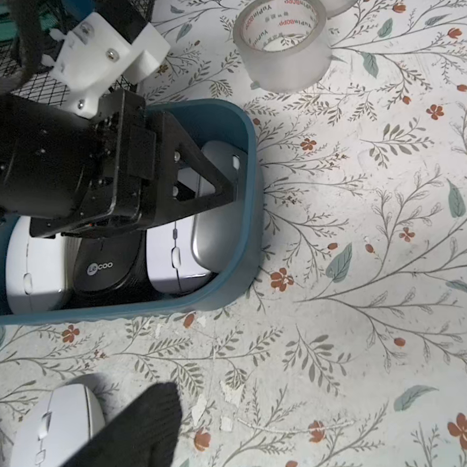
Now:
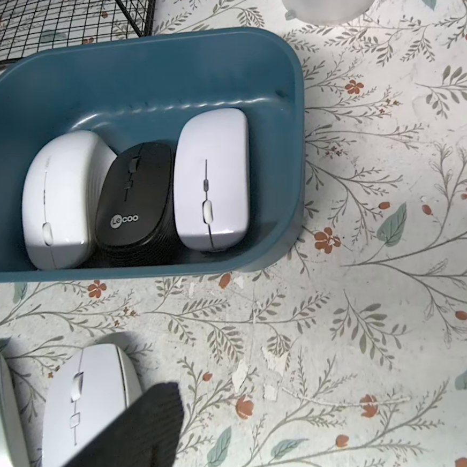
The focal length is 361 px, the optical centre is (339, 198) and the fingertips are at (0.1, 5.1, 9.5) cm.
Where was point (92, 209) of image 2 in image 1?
[71, 260]
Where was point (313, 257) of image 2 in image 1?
[269, 295]
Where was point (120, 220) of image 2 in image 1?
[96, 268]
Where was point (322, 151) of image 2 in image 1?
[279, 201]
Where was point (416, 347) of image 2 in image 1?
[360, 373]
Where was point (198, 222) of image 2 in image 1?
[167, 267]
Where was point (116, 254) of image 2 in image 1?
[90, 299]
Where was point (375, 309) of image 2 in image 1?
[323, 340]
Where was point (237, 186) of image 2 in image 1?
[203, 234]
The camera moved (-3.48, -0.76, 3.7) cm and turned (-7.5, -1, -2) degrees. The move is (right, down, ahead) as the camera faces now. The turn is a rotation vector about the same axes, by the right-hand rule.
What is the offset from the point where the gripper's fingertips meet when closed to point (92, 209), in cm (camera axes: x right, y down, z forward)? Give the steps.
Match in image 1: (71, 260)
Lens distortion: small, but non-square pixels can throw off triangulation
Estimated depth ≈ 27.4 cm
Right of the camera = (x - centre x) · depth / focal length = (92 - 339) · 27.4 / 361 = -18.7 cm
Down from the camera = (y - centre y) · depth / focal length = (209 - 198) · 27.4 / 361 = 0.8 cm
From the fingertips = (right, down, depth) - fingertips = (-18.7, 0.8, 27.4) - (0.1, 5.1, 9.5) = (-18.8, -4.3, 17.9) cm
Between the fingers? no
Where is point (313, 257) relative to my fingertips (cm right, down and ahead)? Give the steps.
Match in image 1: (269, 295)
Lens distortion: small
Corrected for the turn = (269, 295) rotated by (7.5, 1, 2) degrees = (275, 243)
Parallax in x = 275 - 313 = -38 px
Pixels from centre = 275 - 339 = -64 px
Depth = (focal length · move right - pixels from centre · move ahead) / parallax = (361 · (-3.48) - (-64) · 3.7) / (-38) = (-1256.28 - (-236.8)) / (-38) = -1019.48 / (-38) = 26.8 cm
Right of the camera ≈ -1.9 cm
Down from the camera ≈ 4.1 cm
From the fingertips = (right, down, depth) - fingertips = (-1.9, 4.1, 26.8) - (0.1, 5.1, 9.5) = (-2.0, -1.0, 17.3) cm
Between the fingers? no
